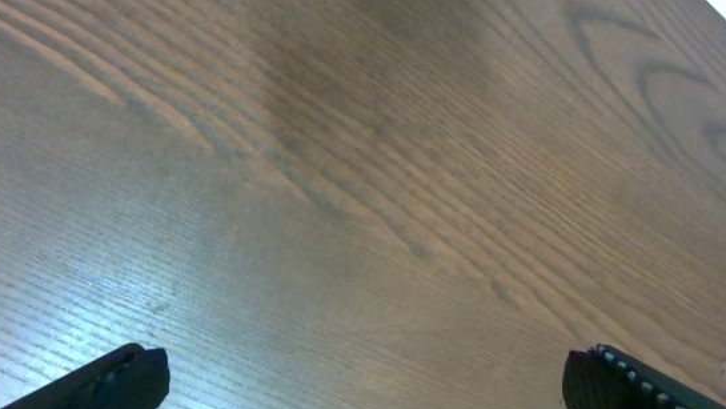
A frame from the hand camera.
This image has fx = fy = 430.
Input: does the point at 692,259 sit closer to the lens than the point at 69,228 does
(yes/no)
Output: no
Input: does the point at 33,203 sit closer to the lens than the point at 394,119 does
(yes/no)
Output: yes
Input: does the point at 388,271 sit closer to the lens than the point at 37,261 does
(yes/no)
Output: no
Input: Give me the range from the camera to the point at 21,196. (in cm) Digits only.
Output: 26.2
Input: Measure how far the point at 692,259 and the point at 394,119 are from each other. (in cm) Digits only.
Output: 34.7
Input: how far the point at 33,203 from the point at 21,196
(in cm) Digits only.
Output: 0.7
